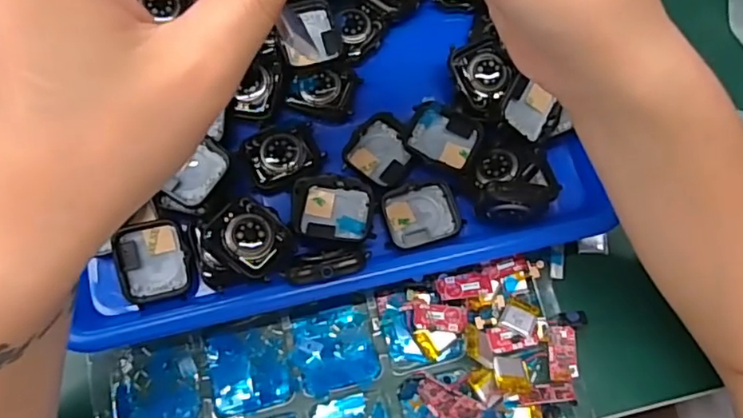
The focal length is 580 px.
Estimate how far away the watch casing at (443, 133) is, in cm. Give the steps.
Edges: (410, 125), (475, 149)
Real size ≈ 4.1 cm
Size in pixels = √((475 − 410)² + (149 − 125)²) = 69 px
Depth = focal length × real size / size in pixels = 580 × 4.1 / 69 = 34.5 cm
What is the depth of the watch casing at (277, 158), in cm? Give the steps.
Edges: (249, 169), (315, 142)
Real size ≈ 4.2 cm
Size in pixels = √((315 − 249)² + (169 − 142)²) = 71 px
Depth = focal length × real size / size in pixels = 580 × 4.2 / 71 = 34.3 cm
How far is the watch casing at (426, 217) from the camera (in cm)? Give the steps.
Edges: (386, 226), (456, 205)
Real size ≈ 4.2 cm
Size in pixels = √((456 − 386)² + (226 − 205)²) = 73 px
Depth = focal length × real size / size in pixels = 580 × 4.2 / 73 = 33.4 cm
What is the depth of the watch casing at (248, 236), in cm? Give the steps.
Edges: (194, 241), (291, 241)
Real size ≈ 5.2 cm
Size in pixels = 291 − 194 = 97 px
Depth = focal length × real size / size in pixels = 580 × 5.2 / 97 = 31.1 cm
